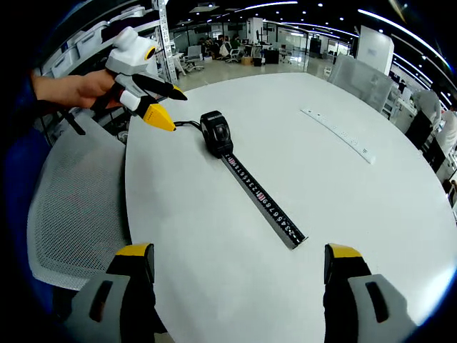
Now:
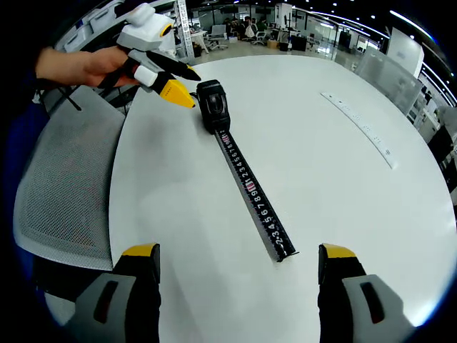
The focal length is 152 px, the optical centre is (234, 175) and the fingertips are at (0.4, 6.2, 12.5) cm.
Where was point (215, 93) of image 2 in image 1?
[220, 124]
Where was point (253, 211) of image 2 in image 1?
[267, 214]
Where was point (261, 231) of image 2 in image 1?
[276, 227]
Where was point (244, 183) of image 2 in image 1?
[255, 195]
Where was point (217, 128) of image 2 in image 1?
[223, 153]
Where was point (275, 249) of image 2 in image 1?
[290, 239]
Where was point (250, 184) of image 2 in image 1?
[260, 194]
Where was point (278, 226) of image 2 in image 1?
[289, 222]
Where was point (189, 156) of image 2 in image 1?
[203, 178]
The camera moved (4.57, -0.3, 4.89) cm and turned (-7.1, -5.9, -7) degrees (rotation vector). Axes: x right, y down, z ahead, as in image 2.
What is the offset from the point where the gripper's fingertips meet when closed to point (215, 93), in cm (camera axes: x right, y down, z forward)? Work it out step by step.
Match in image 1: (220, 124)
Lens distortion: too large to triangulate
Depth ≈ 22.4 cm
Right of the camera ≈ -3.2 cm
Down from the camera ≈ -13.3 cm
From the fingertips = (right, down, depth) - fingertips = (-3.2, -13.3, 22.4) - (0.4, 6.2, 12.5) = (-3.6, -19.5, 9.9) cm
Between the fingers? no
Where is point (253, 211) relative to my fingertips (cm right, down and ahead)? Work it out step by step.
Match in image 1: (267, 214)
Lens distortion: small
Without the rotation = (267, 214) rotated by (7.1, 5.9, 7) degrees = (279, 200)
Shift in x = 279 - 253 = 26 px
Pixels from centre = 279 - 234 = 45 px
Depth = (focal length · move right - pixels from centre · move ahead) / shift = (152 · 4.57 - 45 · 4.89) / 26 = (694.64 - 220.05) / 26 = 474.59 / 26 = 18.3 cm
Right of the camera ≈ 2.4 cm
Down from the camera ≈ 4.5 cm
From the fingertips = (right, down, depth) - fingertips = (2.4, 4.5, 18.3) - (0.4, 6.2, 12.5) = (2.0, -1.7, 5.8) cm
Between the fingers? no
